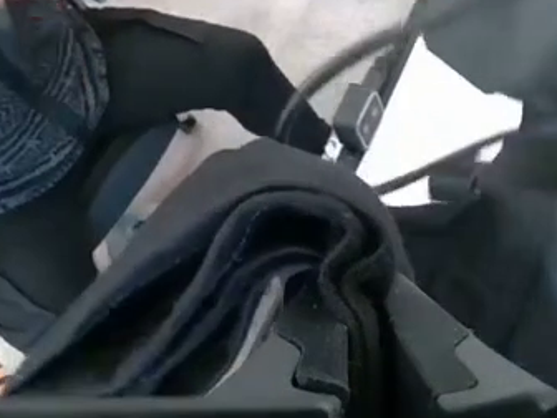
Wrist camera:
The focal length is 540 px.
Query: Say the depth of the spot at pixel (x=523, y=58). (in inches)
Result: Approx. 8.4 in.
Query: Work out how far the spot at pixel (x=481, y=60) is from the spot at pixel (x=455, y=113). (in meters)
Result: Approx. 0.304 m.
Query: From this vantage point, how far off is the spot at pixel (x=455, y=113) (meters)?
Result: Approx. 0.509 m.
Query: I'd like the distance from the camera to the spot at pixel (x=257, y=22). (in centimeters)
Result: Approx. 160.1 cm.
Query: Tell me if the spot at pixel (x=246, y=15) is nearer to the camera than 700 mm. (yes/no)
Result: No.
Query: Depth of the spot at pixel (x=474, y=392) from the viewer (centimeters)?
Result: Approx. 5.8 cm.
